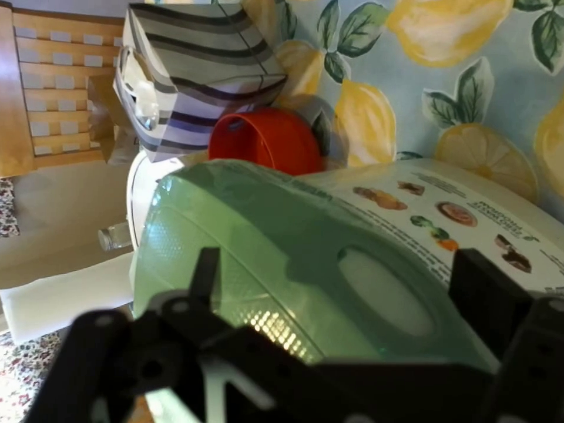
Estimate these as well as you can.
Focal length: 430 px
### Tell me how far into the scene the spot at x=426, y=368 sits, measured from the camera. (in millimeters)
It's roughly 96 millimeters from the lens.

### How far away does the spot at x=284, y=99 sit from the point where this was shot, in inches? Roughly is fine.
Roughly 18 inches from the viewpoint.

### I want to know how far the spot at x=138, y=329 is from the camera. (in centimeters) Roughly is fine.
About 11 centimeters from the camera.

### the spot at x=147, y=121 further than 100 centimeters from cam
no

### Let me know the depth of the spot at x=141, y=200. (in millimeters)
715 millimeters from the camera.

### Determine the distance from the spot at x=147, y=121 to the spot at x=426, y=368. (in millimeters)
I'd say 377 millimeters.

